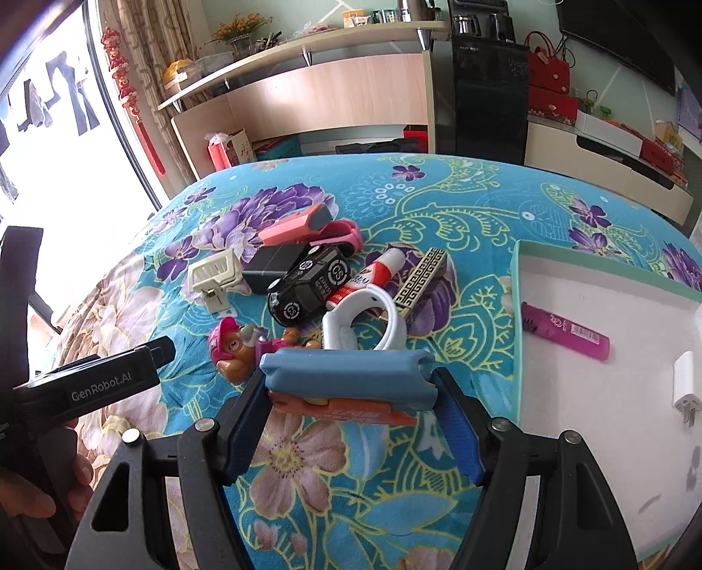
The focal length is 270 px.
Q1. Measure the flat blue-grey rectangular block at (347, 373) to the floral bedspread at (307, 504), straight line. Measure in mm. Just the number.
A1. 92

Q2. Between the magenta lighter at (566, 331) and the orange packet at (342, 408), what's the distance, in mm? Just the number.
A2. 156

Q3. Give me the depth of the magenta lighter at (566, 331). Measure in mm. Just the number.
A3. 137

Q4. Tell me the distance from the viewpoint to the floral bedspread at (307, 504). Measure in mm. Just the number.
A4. 115

